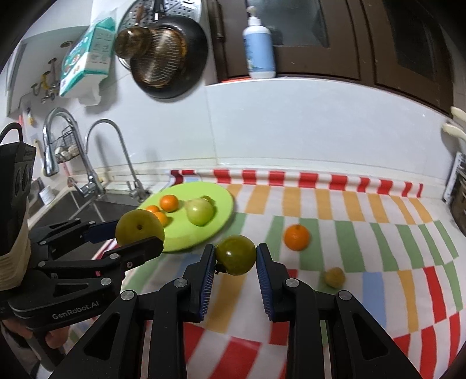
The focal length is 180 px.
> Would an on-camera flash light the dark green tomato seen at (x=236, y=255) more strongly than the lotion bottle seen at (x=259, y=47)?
yes
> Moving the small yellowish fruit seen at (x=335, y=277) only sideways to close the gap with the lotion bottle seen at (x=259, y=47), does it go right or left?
left
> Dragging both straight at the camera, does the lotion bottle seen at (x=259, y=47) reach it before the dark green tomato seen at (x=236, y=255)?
no
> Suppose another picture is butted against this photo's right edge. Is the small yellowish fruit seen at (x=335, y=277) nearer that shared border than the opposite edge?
yes
